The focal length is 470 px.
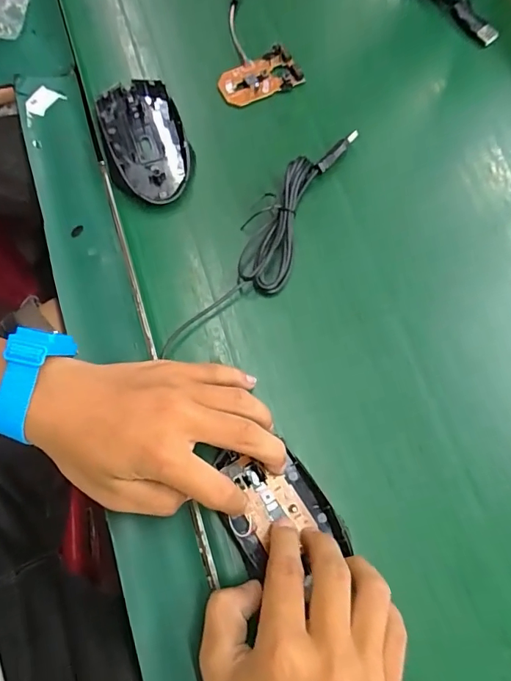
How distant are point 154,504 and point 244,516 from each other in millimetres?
62

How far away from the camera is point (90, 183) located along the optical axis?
364 millimetres

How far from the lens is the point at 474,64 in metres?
0.517

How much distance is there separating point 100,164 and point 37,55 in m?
0.119

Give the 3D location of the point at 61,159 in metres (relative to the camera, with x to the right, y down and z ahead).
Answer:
(-0.155, -0.140, 0.368)

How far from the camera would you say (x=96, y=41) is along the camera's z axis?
1.360 feet

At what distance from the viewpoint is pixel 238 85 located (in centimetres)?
41.5

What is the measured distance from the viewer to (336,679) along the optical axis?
0.667 feet

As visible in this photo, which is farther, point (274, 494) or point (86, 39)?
point (86, 39)

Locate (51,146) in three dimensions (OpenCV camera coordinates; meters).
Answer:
(-0.164, -0.152, 0.371)

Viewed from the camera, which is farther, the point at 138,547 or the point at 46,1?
the point at 46,1

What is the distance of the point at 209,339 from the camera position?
0.336 metres

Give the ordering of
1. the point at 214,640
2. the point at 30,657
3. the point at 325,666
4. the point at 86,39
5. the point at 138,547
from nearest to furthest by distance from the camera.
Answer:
the point at 325,666 < the point at 214,640 < the point at 138,547 < the point at 30,657 < the point at 86,39

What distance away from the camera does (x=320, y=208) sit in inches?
16.01

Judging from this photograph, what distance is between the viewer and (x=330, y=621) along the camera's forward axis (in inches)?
8.48

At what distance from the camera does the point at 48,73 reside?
0.391 meters

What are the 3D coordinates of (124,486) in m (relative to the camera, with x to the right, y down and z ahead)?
(-0.074, 0.081, 0.248)

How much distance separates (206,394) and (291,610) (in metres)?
0.121

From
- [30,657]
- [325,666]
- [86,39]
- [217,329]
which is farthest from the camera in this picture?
[86,39]

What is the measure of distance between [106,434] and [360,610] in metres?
0.157

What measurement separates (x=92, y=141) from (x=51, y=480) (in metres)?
0.314

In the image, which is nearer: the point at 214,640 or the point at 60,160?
the point at 214,640
